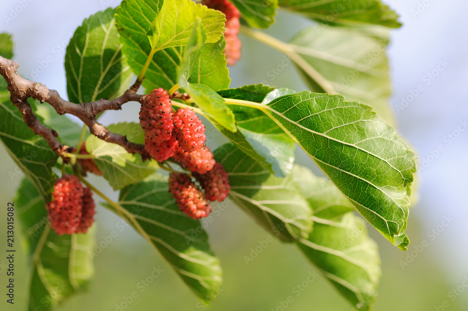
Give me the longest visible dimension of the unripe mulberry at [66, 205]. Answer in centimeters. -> Approximately 2.3 cm.
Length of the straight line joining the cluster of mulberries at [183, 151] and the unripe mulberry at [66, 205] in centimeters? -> Approximately 5.4 cm.
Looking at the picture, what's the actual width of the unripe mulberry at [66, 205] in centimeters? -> Approximately 1.3 cm.
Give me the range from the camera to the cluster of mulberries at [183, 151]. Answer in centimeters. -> Approximately 15.3 cm.
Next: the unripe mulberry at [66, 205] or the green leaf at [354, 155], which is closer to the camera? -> The green leaf.
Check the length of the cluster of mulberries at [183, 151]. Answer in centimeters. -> Approximately 4.3 cm.
